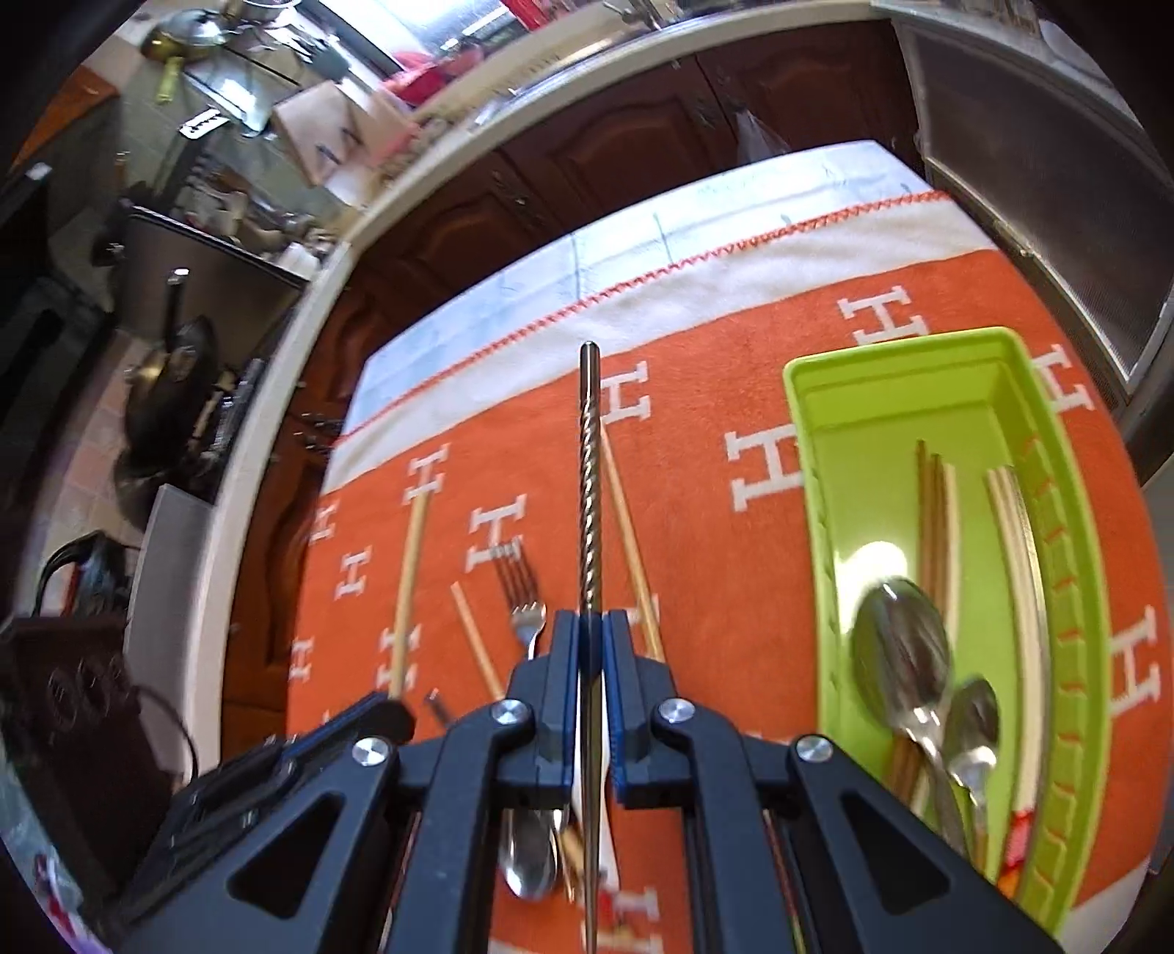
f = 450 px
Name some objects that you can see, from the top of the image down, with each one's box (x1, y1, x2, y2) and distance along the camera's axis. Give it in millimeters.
clear plastic bag: [735, 108, 792, 165]; 526 mm
orange tablecloth: [288, 193, 1171, 954]; 259 mm
wooden chopstick: [600, 425, 666, 663]; 200 mm
wooden chopstick: [885, 440, 937, 806]; 119 mm
wooden chopstick: [933, 454, 950, 619]; 145 mm
wooden chopstick: [923, 454, 941, 605]; 145 mm
wooden chopstick: [942, 463, 961, 649]; 134 mm
wooden chopstick: [388, 491, 430, 699]; 326 mm
metal fork: [491, 537, 547, 659]; 262 mm
metal spoon: [851, 578, 966, 856]; 119 mm
wooden chopstick: [451, 582, 505, 701]; 236 mm
metal spoon: [425, 688, 559, 900]; 180 mm

